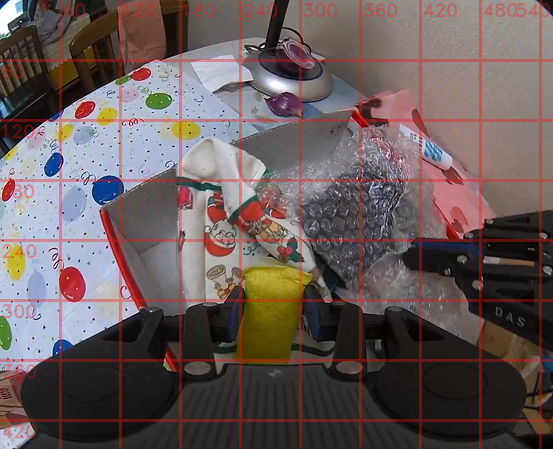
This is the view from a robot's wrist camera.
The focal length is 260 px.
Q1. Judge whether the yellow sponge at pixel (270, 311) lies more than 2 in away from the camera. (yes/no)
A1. Yes.

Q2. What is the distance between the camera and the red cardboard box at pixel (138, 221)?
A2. 8.5 in.

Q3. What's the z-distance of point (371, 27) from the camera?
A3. 15.4 in.

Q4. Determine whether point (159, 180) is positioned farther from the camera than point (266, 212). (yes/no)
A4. Yes.

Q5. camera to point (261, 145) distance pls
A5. 9.5 in.

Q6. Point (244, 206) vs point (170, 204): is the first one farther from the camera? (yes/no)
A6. No.

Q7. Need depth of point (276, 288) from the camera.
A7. 5.8 in.

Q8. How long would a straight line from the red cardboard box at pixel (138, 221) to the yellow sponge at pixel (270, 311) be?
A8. 6.0 in.

